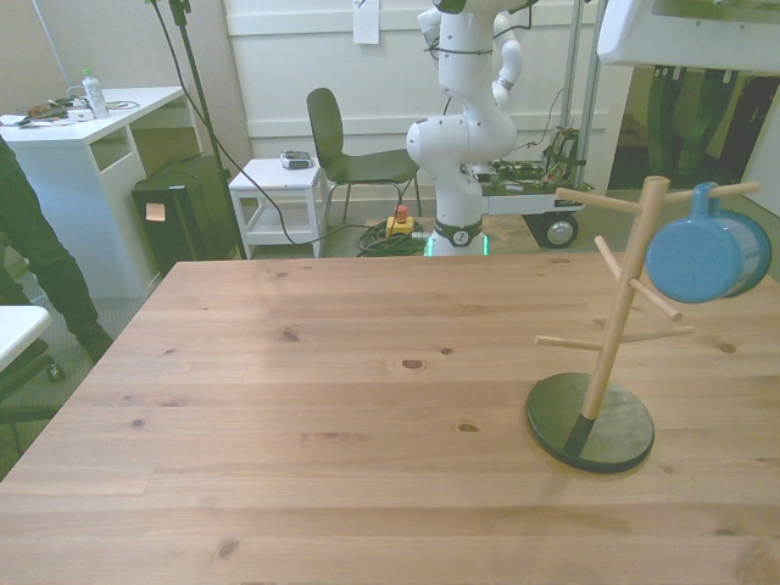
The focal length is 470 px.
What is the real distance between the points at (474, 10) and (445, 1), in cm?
6.5
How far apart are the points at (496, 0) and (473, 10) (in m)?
0.042
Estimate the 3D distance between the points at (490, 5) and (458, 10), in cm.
5.6
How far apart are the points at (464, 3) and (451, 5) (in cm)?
2.3
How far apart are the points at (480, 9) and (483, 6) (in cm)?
0.8
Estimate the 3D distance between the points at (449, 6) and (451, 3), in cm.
0.9
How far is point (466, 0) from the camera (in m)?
0.804
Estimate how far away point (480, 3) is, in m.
0.815
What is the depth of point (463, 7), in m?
0.821
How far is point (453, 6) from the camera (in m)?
0.813
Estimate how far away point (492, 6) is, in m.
0.832
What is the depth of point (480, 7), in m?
0.829
